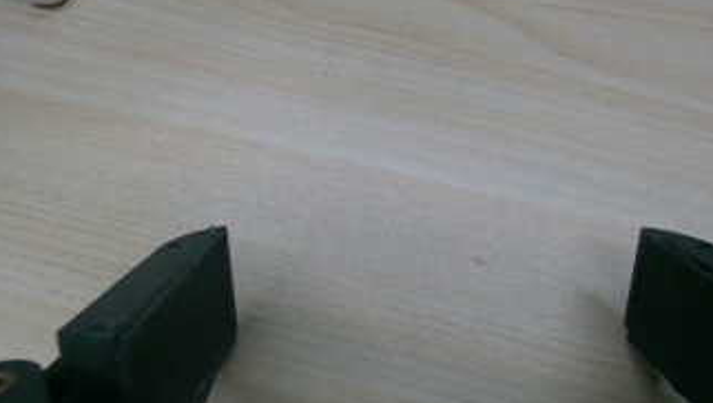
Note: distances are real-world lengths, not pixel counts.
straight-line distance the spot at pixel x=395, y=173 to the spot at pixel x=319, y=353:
5 cm.
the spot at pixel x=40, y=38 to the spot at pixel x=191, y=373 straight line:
13 cm.
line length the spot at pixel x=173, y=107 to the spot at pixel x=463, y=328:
10 cm.
